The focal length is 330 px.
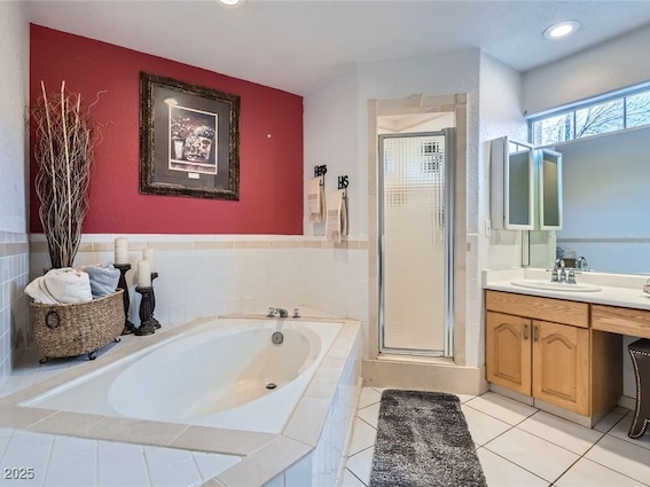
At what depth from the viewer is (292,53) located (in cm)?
226

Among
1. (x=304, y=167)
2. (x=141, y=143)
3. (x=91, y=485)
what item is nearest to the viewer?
(x=91, y=485)

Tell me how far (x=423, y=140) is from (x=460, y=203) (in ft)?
1.85

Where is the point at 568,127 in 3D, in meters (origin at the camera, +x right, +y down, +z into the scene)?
(1.82, -0.87, 2.39)

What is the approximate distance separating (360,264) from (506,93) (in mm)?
1680

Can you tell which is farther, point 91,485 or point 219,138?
point 219,138

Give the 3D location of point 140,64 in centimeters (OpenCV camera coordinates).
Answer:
(-125, -122, 227)

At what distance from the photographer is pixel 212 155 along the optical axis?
2.54m

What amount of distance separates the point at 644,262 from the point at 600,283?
282 mm

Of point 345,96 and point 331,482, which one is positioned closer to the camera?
point 331,482

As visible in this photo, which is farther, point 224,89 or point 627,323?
point 224,89

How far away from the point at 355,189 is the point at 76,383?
1.93m

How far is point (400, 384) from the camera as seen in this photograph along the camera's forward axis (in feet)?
7.69

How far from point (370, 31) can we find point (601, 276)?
2.22 metres

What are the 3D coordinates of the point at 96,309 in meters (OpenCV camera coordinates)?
(-1.10, 0.32, 1.63)

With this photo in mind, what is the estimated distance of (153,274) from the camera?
217 centimetres

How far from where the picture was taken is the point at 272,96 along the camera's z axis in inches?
110

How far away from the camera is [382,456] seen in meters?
1.62

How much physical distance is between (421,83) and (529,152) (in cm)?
98

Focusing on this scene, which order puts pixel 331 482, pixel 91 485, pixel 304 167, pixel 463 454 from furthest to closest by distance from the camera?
pixel 304 167
pixel 463 454
pixel 331 482
pixel 91 485

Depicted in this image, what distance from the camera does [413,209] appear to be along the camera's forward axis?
2518 millimetres

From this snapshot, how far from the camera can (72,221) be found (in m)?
1.91

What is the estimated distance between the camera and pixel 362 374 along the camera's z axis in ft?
7.93
